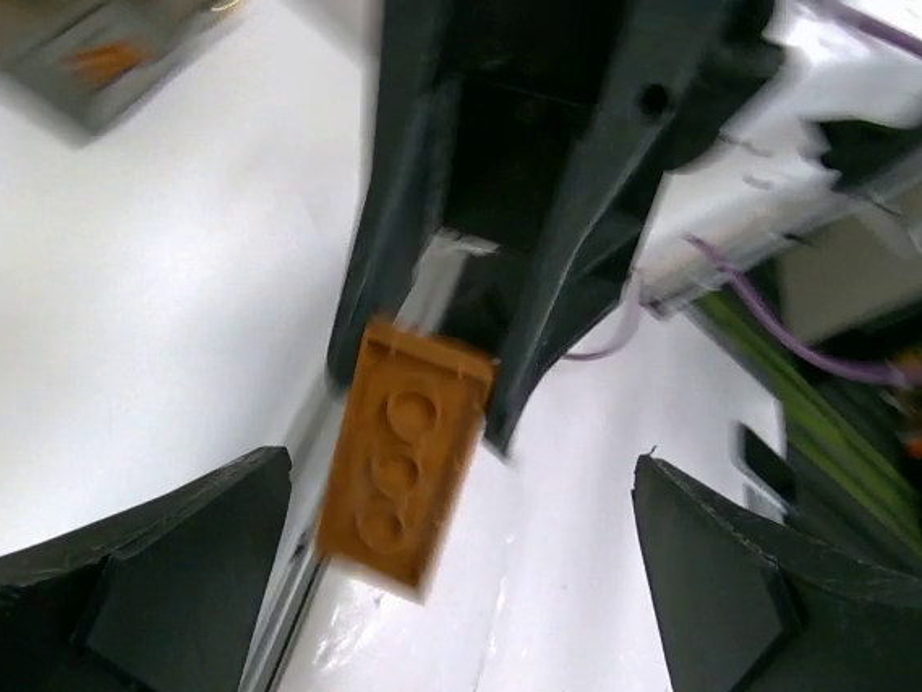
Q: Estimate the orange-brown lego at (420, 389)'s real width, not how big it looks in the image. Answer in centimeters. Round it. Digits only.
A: 3
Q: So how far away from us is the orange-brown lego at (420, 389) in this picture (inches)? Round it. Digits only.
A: 6
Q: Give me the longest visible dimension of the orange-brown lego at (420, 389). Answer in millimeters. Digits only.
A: 59
